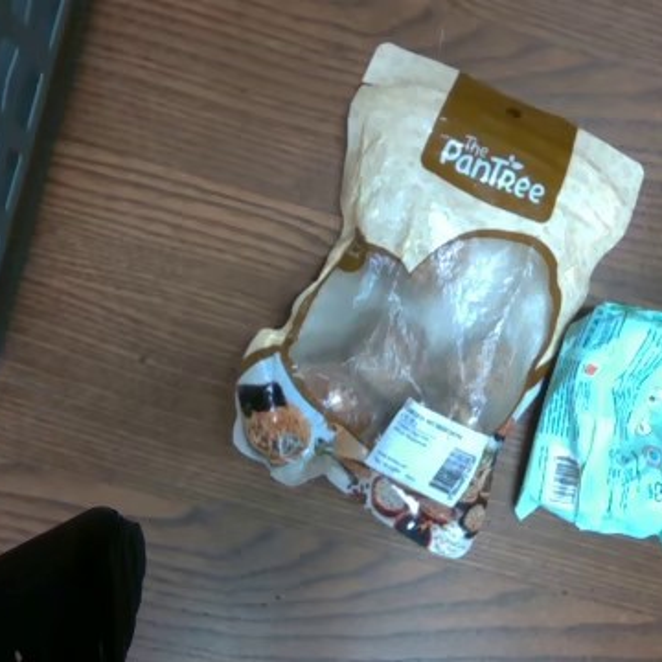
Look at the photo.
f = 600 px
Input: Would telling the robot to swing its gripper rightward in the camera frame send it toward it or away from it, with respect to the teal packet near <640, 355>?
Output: toward it
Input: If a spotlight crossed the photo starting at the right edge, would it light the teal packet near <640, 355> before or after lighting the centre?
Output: before
